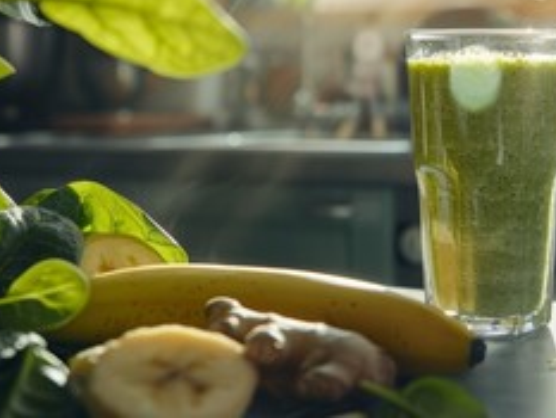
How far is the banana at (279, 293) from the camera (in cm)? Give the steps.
Endpoints: (83, 310), (486, 346)
Physical size ~ 22.3 cm
Size in the image = sqrt((486 - 83)**2 + (346 - 310)**2) = 405 px
Focal length ~ 1170 px
Depth = focal length * physical size / size in the image = 1170 * 22.3 / 405 = 64.4 cm
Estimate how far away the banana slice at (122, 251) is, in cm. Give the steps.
Endpoints: (80, 266), (157, 252)
Physical size ~ 4.7 cm
Size in the image = sqrt((157 - 80)**2 + (266 - 252)**2) = 78 px
Depth = focal length * physical size / size in the image = 1170 * 4.7 / 78 = 70.5 cm
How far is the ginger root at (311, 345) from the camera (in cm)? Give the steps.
Endpoints: (207, 323), (397, 375)
Physical size ~ 9.0 cm
Size in the image = sqrt((397 - 207)**2 + (375 - 323)**2) = 197 px
Depth = focal length * physical size / size in the image = 1170 * 9.0 / 197 = 53.5 cm
